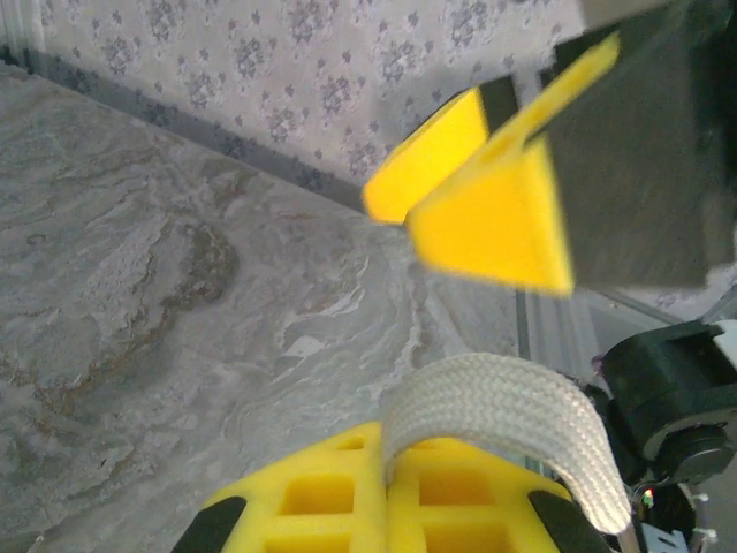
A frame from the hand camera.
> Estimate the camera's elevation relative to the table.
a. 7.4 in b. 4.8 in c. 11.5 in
c
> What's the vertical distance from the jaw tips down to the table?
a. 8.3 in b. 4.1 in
a
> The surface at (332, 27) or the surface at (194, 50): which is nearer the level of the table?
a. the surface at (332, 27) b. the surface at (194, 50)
b
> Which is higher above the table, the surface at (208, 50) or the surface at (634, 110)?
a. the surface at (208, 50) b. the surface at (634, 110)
b
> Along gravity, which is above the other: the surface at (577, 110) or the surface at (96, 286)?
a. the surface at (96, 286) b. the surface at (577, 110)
b
